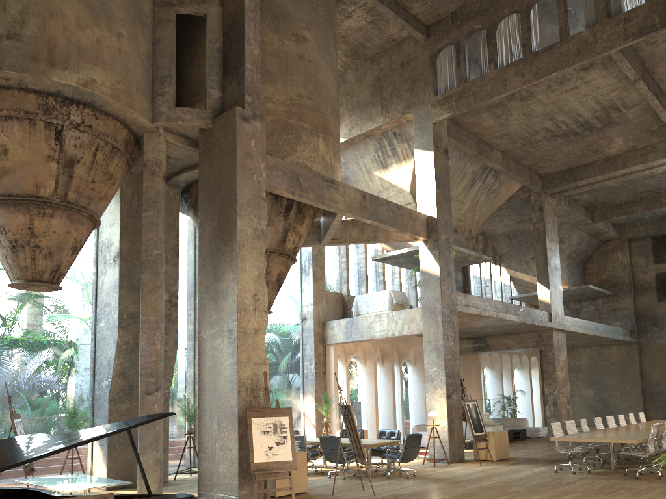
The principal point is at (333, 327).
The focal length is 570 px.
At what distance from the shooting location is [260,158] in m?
9.65

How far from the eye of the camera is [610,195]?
2269 cm

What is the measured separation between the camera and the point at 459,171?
18.1 meters

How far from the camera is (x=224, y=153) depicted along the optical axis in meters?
9.54

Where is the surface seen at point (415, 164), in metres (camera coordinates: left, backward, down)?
(-2.21, -15.33, -4.37)

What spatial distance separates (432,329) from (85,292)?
1542 inches

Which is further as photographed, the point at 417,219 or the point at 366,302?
the point at 366,302

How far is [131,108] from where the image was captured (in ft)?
30.0

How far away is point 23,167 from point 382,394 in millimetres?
13689

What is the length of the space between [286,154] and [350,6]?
223 inches

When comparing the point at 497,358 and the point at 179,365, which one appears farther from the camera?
the point at 179,365

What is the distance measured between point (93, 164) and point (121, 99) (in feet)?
3.80

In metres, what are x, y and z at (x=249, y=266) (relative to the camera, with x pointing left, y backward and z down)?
(1.35, -9.23, -0.97)

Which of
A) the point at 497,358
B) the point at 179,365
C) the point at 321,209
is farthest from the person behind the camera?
the point at 179,365

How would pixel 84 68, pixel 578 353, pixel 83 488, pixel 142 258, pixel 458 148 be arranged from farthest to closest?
pixel 578 353 > pixel 458 148 > pixel 142 258 > pixel 84 68 > pixel 83 488

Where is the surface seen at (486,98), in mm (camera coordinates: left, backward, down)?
(-3752, -14002, -5598)

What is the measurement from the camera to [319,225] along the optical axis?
1512cm

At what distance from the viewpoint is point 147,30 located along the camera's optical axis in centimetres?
971

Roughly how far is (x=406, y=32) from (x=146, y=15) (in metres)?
8.38

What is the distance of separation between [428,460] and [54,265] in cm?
984

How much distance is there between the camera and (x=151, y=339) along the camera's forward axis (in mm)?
9483

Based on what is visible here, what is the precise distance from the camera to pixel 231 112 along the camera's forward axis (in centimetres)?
947
